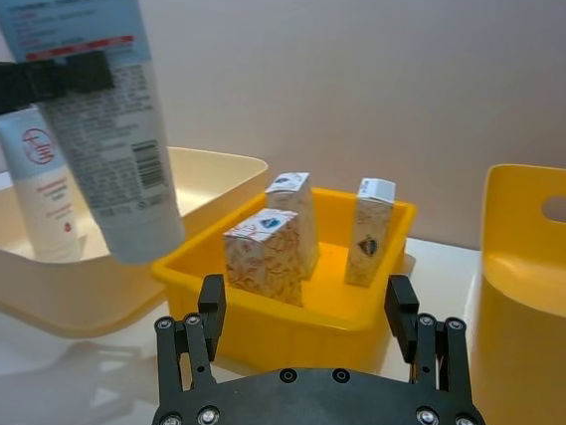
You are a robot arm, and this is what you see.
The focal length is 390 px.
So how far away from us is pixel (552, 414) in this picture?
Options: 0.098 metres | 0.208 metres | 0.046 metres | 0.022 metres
0.208 metres

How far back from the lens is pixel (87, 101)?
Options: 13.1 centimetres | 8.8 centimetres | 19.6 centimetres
19.6 centimetres

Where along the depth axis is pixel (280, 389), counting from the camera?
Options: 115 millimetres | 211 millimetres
115 millimetres

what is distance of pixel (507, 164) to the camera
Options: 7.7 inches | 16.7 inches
16.7 inches

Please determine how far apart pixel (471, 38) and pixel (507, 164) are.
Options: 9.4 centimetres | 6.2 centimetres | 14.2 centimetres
14.2 centimetres

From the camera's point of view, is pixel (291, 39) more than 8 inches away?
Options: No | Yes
Yes

